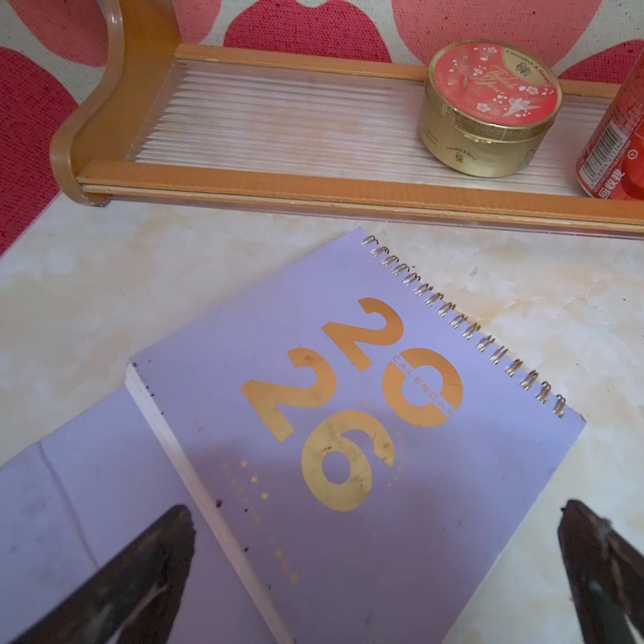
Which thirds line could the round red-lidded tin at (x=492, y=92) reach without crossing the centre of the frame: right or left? right
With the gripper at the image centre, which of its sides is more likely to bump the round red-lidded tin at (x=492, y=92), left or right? right
